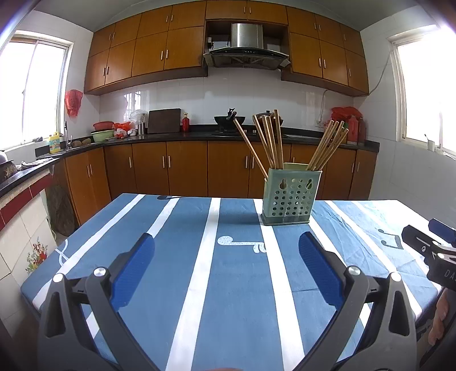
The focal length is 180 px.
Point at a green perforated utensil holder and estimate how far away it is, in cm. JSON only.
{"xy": [290, 188], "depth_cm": 37.5}
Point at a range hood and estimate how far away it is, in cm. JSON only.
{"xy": [246, 52], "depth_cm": 129.0}
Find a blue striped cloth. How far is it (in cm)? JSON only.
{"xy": [227, 291], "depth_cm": 22.6}
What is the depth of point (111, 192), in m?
1.639
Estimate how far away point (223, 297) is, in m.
0.216
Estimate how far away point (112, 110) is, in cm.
186.6
